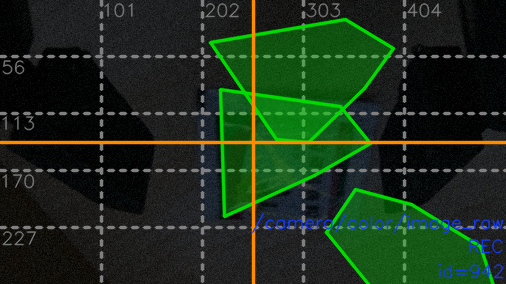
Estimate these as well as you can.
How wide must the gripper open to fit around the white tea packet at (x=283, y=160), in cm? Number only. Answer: 8.0
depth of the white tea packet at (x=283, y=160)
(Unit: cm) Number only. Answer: 16.0
